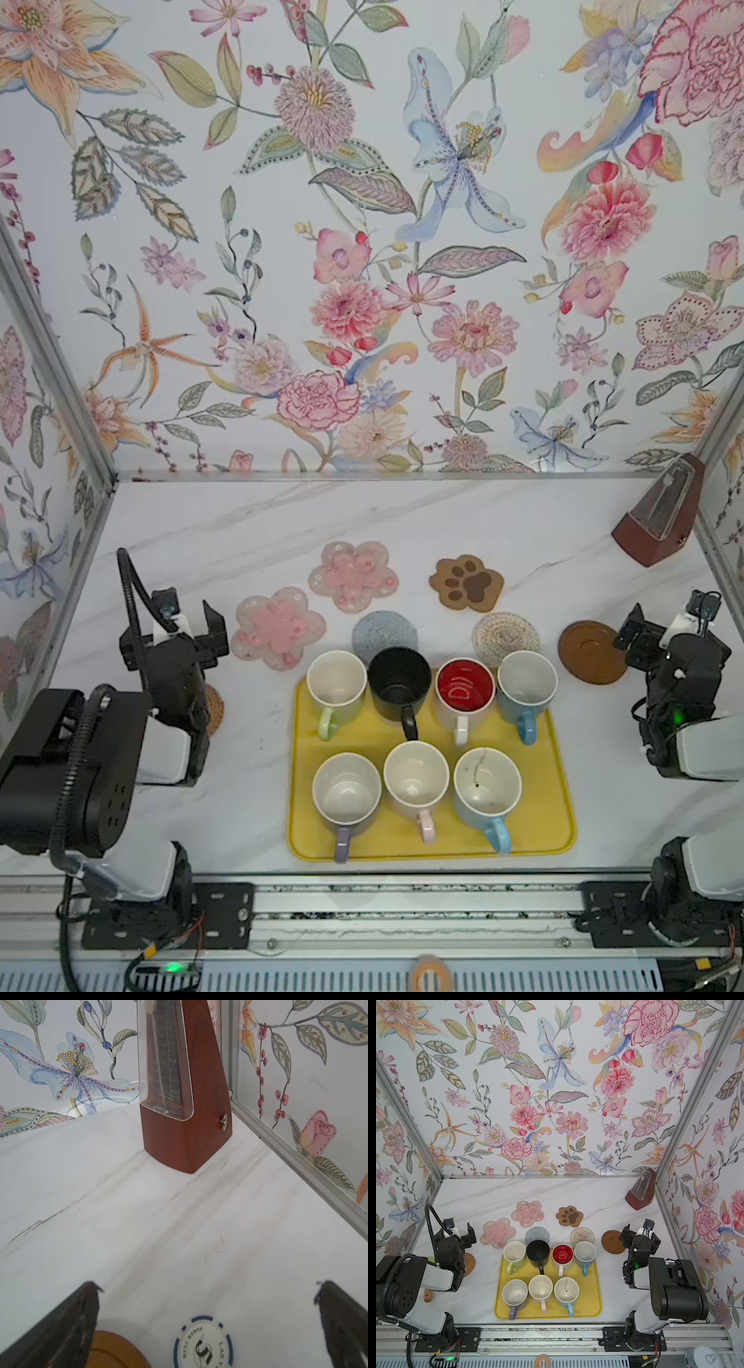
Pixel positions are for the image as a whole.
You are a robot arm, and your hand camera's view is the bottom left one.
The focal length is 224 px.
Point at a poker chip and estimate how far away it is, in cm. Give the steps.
Pixel: (203, 1349)
Edge pixels: (174, 1346), (232, 1346)
Size in pixels = 232 - 174 = 58 px
True size ≈ 3.9 cm
Distance from the camera = focal length × true size / size in pixels = 224 × 3.9 / 58 = 15.1 cm
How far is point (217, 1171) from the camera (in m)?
0.277
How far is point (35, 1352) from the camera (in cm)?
6.2
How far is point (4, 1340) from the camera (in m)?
0.161
